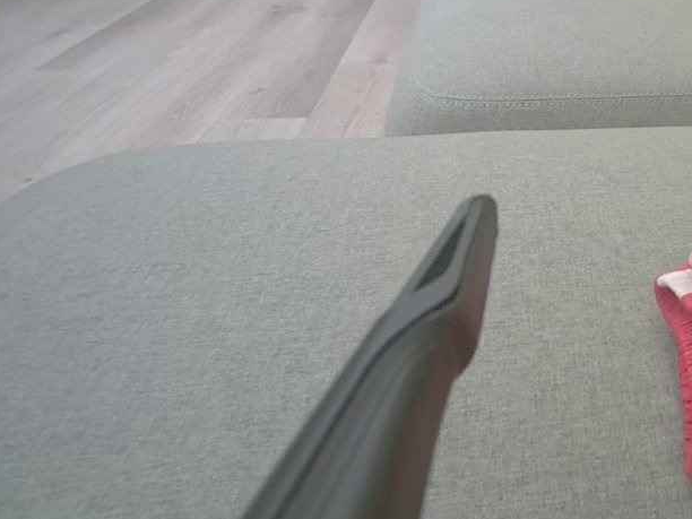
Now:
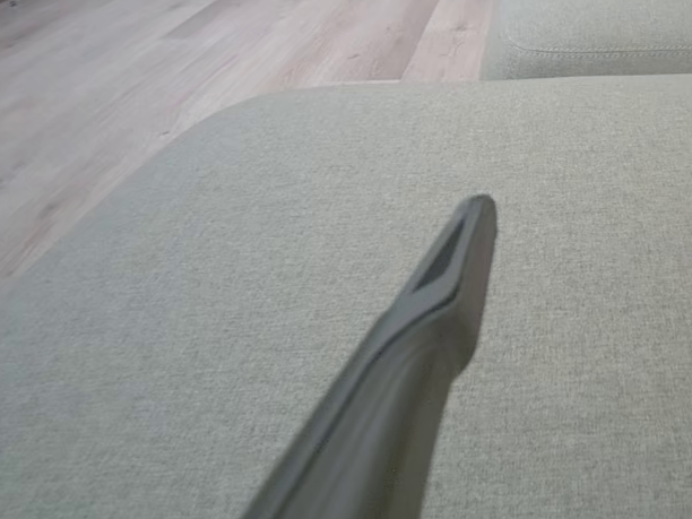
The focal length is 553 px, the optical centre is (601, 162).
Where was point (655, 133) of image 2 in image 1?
[570, 212]
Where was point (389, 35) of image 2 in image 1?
[300, 68]
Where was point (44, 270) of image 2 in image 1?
out of view
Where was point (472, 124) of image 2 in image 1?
[349, 202]
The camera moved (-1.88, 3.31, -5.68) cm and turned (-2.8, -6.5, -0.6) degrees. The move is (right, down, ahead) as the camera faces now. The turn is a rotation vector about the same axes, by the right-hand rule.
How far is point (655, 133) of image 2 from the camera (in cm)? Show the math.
Match in image 1: (570, 212)
Lens distortion: small
With the camera's turn undone = (570, 212) rotated by (2.8, 6.5, 0.6) degrees = (632, 185)
Disparity in y = 185 - 133 = 52 px
Pixels from centre = 185 - 162 = 23 px
Depth = (focal length · move down - pixels from centre · move ahead) / disparity = (553 · 3.31 - 23 · (-5.68)) / 52 = (1830.43 - (-130.64)) / 52 = 1961.07 / 52 = 37.7 cm
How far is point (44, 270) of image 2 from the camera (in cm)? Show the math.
Match in image 1: out of view, so can't triangulate
Depth ≈ 29.1 cm
